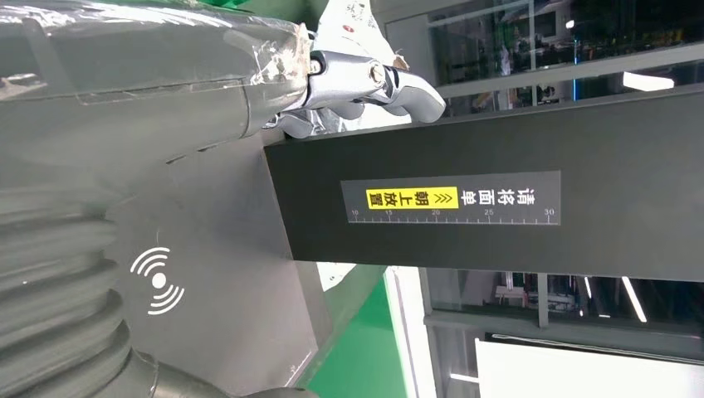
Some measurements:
The camera sees the surface at column 178, row 361 at a depth of 31.2 cm.
